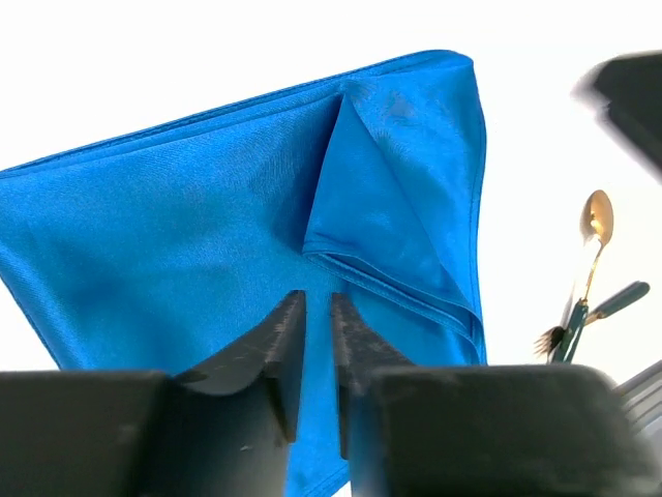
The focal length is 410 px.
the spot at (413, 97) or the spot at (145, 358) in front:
spot at (145, 358)
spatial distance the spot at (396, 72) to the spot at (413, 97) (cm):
1.7
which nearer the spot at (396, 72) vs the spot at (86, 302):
spot at (86, 302)
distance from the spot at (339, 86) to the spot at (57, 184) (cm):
13.3
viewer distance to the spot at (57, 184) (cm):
15.6
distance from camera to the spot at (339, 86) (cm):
20.3
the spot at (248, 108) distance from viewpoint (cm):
18.5
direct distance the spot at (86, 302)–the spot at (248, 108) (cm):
11.1
